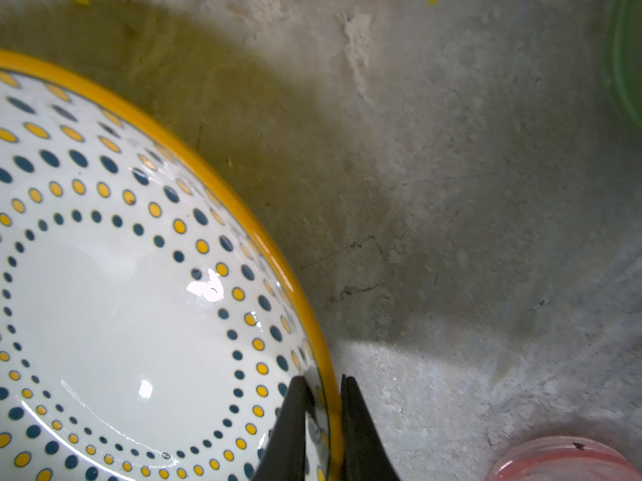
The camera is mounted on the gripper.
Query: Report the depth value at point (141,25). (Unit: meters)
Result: Its depth is about 0.092 meters.
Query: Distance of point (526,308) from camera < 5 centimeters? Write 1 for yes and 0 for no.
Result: 0
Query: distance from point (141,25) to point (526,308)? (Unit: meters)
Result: Somewhere around 0.164 meters.
